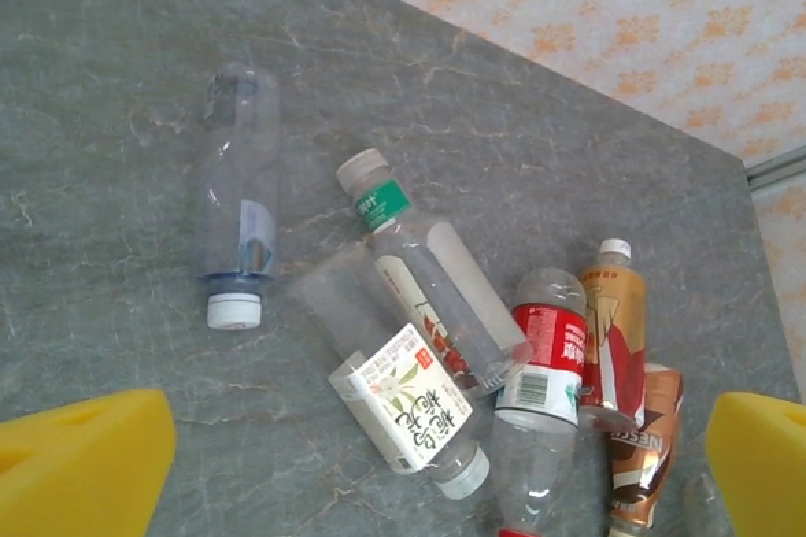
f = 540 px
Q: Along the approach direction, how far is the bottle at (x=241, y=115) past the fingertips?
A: Something like 28.6 centimetres.
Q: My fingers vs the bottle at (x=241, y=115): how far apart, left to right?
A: 13.4 centimetres left, roughly.
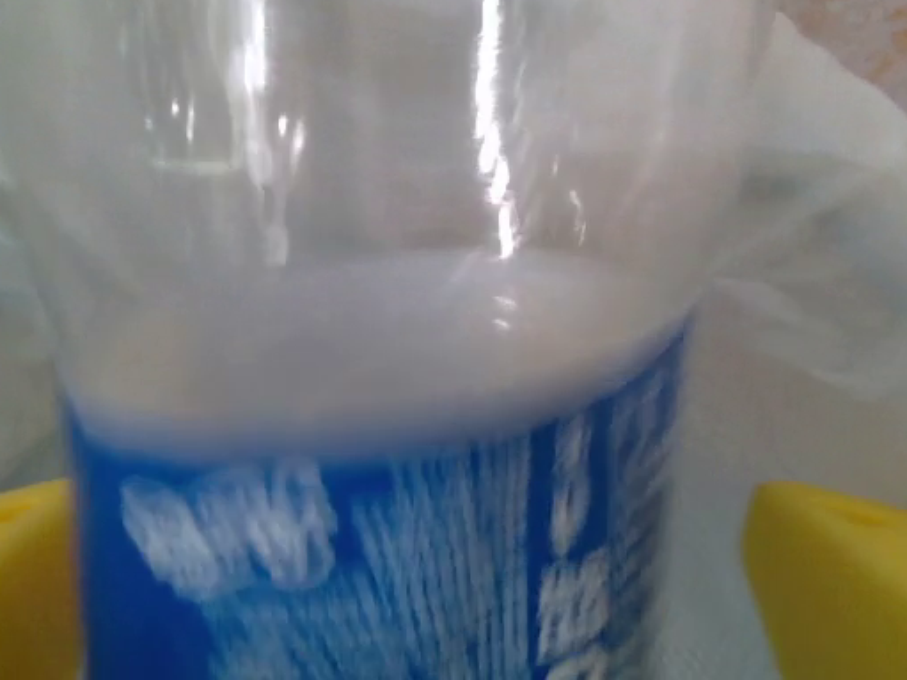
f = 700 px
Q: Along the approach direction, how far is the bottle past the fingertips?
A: Something like 6.7 centimetres.
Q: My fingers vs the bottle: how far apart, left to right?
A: 3.2 centimetres left, roughly.
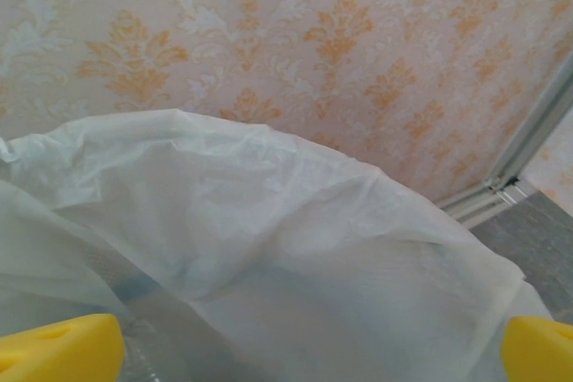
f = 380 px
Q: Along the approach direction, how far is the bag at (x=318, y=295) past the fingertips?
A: Something like 10.2 centimetres.
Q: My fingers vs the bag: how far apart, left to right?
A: 0.4 centimetres right, roughly.
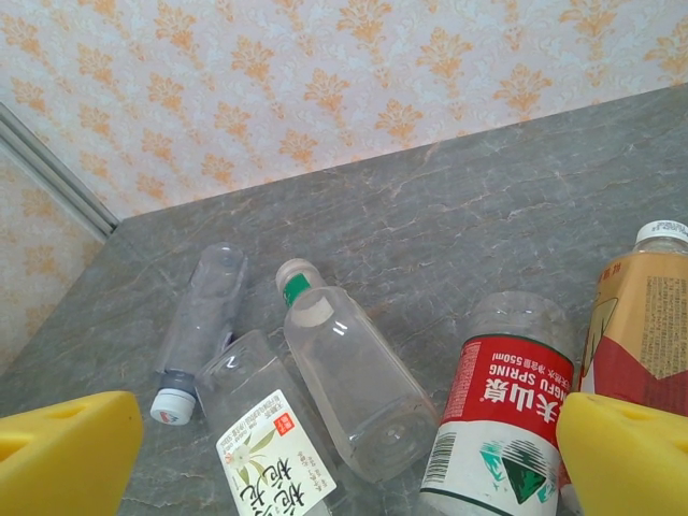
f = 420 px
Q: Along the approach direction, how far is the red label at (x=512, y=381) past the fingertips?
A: Something like 10.0 centimetres.
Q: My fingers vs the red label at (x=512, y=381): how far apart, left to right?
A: 8.6 centimetres right, roughly.
